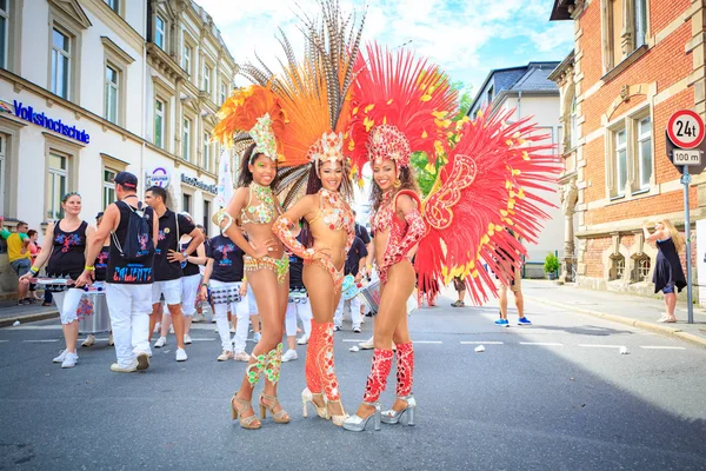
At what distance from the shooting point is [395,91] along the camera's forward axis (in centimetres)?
375

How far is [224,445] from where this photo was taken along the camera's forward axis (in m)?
3.13

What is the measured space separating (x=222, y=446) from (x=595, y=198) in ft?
52.2

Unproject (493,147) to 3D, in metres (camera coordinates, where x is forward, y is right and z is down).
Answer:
(3.92, 1.13, -0.71)

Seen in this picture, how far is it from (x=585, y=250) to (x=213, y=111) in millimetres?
20323

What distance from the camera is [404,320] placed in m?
3.66

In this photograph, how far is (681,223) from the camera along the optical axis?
11258 mm

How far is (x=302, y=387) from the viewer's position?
180 inches

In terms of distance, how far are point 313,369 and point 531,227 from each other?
79.9 inches

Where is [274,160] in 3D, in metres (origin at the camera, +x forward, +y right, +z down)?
(3.72, -0.60, -0.57)

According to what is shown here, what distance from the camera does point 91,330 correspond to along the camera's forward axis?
6801 millimetres

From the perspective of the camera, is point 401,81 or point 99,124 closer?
point 401,81

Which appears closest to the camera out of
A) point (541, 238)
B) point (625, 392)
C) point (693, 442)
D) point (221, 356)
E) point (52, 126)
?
point (693, 442)

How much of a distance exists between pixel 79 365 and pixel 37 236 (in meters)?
9.08

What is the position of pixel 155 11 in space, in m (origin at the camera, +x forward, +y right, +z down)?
(20.78, -8.40, -9.55)

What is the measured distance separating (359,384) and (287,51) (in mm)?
3046

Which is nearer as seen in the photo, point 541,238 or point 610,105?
point 610,105

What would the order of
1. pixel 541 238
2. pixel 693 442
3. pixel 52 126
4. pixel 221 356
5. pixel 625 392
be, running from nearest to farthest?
pixel 693 442 < pixel 625 392 < pixel 221 356 < pixel 52 126 < pixel 541 238

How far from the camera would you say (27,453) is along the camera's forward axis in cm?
300

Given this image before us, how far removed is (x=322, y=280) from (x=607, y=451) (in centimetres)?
212

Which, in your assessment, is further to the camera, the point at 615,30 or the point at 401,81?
the point at 615,30

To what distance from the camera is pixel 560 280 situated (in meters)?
20.0

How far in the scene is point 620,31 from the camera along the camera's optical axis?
14.6 metres
